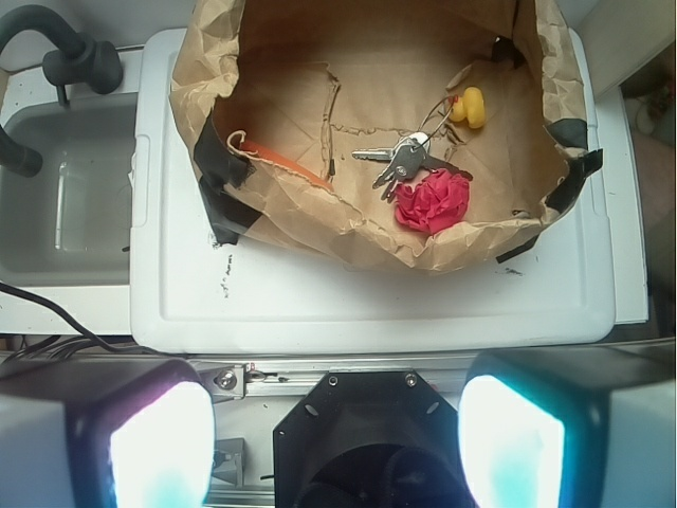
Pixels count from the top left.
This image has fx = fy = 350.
Q: I want the one farther from the camera, the silver keys at (x=400, y=160) or the paper basket at (x=307, y=206).
A: the silver keys
Q: whats closer to the camera the spot at (x=546, y=209) or the spot at (x=348, y=342)
A: the spot at (x=546, y=209)
Q: camera to the spot at (x=232, y=209) distance pls
A: 220 mm
Q: Depth estimate for the spot at (x=214, y=70), please.
A: 192 mm
Q: How far off is the spot at (x=368, y=134) from whoever took this picture?
A: 296 mm
Q: Say the depth of the spot at (x=404, y=301).
A: 283 mm
Q: Please tell me the depth of the spot at (x=252, y=346) as seen from the camera.
A: 281 mm
